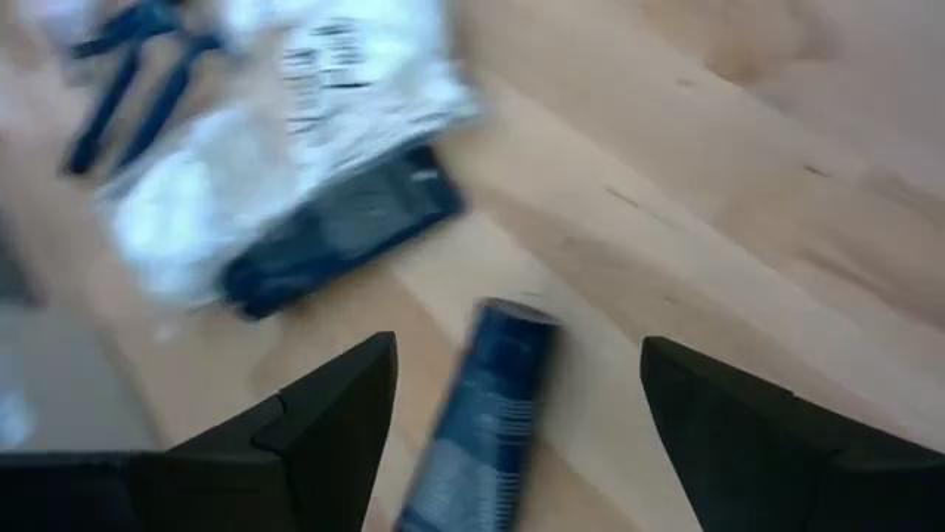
**Question:** To approach the white packets @ column 296, row 120 from the side facing the black tube, do I come in from the left or right, in the camera view?
**Answer:** right

**Question:** Which edge of the image, left or right, is the gripper closer to than the white packets @ column 296, row 120 is?
**Answer:** right

**Question:** Plotting raw top-origin pixel (x, y) centers on a standard y-up chart, which point sits nearer the chart's top, the black tube or the white packets @ column 296, row 120?
**Answer:** the black tube

